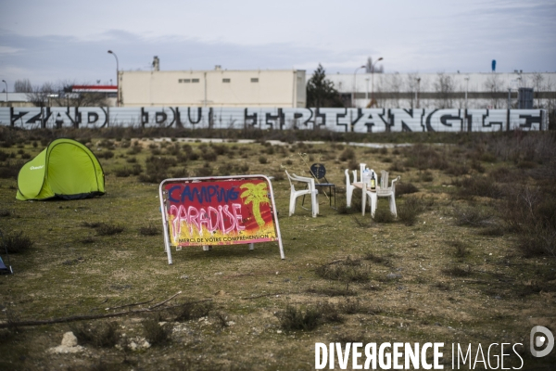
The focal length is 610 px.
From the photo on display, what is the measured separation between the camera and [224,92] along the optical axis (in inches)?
2322

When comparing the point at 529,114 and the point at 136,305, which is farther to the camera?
the point at 529,114

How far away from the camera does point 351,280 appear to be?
24.1ft

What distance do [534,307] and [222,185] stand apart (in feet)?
14.0

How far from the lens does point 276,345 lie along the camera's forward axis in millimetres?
5297

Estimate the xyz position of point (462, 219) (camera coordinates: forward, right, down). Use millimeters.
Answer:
(11219, 3390, 620)

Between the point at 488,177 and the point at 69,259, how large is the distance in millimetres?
13199

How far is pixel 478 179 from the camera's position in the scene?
16203 millimetres

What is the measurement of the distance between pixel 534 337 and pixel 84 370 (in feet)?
12.6

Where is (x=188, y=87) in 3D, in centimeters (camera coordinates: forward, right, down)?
(5941, -868, -949)

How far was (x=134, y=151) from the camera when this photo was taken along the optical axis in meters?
25.9

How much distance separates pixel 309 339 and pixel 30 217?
803 cm

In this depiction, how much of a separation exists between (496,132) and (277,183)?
22.5 m

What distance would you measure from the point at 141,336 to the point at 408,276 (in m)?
3.58

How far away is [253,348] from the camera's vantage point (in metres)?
5.23

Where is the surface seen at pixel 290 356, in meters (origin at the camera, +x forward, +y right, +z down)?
(5.06, 0.10, 1.41)

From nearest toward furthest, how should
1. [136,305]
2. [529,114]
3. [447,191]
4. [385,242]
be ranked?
[136,305], [385,242], [447,191], [529,114]

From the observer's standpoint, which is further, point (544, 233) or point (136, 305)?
point (544, 233)

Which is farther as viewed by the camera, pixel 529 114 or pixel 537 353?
pixel 529 114

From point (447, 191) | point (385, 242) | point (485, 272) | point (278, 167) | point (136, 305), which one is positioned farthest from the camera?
point (278, 167)

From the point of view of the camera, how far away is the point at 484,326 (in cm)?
578

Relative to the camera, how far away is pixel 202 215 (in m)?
8.39

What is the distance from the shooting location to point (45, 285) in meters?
7.05
